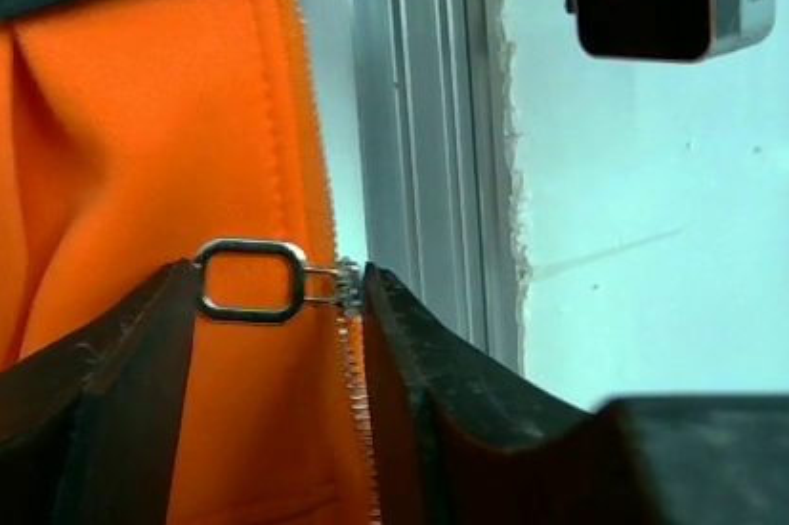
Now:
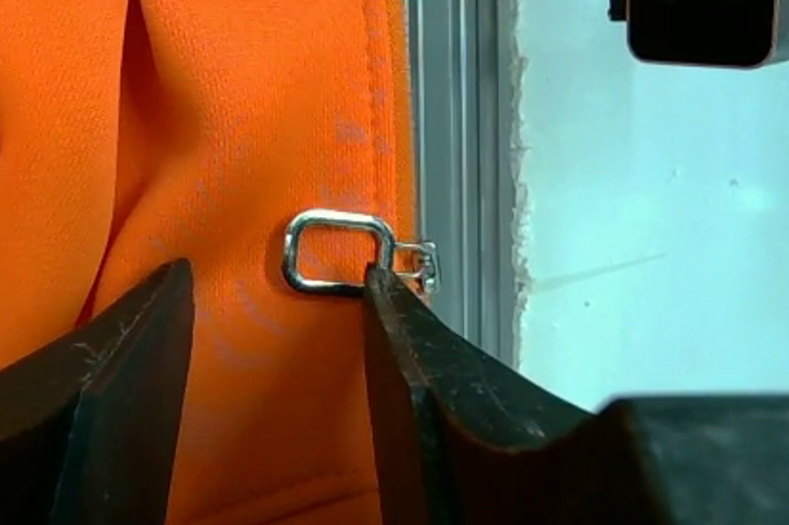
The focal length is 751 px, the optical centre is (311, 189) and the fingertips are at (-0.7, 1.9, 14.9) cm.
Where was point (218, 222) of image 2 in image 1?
[134, 255]
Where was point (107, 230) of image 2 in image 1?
[23, 273]
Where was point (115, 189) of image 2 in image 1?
[25, 234]
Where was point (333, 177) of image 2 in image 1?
[238, 205]
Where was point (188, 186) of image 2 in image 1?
[99, 223]
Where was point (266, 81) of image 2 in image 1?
[162, 117]
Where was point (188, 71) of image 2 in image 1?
[81, 115]
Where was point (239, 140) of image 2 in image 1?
[142, 176]
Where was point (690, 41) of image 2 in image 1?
[636, 34]
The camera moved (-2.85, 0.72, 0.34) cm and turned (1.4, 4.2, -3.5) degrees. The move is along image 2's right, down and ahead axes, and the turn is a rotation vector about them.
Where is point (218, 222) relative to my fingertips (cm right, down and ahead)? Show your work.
In image 1: (134, 255)
Lens distortion: small
With the camera's turn undone = (134, 255) rotated by (-1.4, -4.2, 3.5) degrees = (70, 262)
Parallax in x = 70 - 218 = -148 px
Pixels from centre = 70 - 311 = -241 px
Depth = (focal length · move right - pixels from centre · move ahead) / parallax = (751 · (-2.85) - (-241) · 0.34) / (-148) = (-2140.35 - (-81.94)) / (-148) = -2058.41 / (-148) = 13.9 cm
Right of the camera = (x - centre x) · depth / focal length = (218 - 311) · 13.9 / 751 = -1.7 cm
Down from the camera = (y - centre y) · depth / focal length = (222 - 189) · 13.9 / 751 = 0.6 cm
From the fingertips = (right, down, depth) - fingertips = (-1.7, 0.6, 13.9) - (-0.7, 1.9, 14.9) = (-1.0, -1.3, -1.0) cm
Is that point where the fingertips would close? maybe
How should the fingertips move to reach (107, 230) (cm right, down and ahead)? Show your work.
In image 1: (23, 273)
Lens distortion: small
With the camera's turn undone = (23, 273) rotated by (-1.4, -4.2, 3.5) degrees = (-48, 275)
Parallax in x = -48 - 107 = -155 px
Pixels from centre = -48 - 311 = -359 px
Depth = (focal length · move right - pixels from centre · move ahead) / parallax = (751 · (-2.85) - (-359) · 0.34) / (-155) = (-2140.35 - (-122.06)) / (-155) = -2018.29 / (-155) = 13.0 cm
Right of the camera = (x - centre x) · depth / focal length = (107 - 311) · 13.0 / 751 = -3.5 cm
Down from the camera = (y - centre y) · depth / focal length = (230 - 189) · 13.0 / 751 = 0.7 cm
From the fingertips = (right, down, depth) - fingertips = (-3.5, 0.7, 13.0) - (-0.7, 1.9, 14.9) = (-2.8, -1.2, -1.9) cm
Is that point where the fingertips would close? no
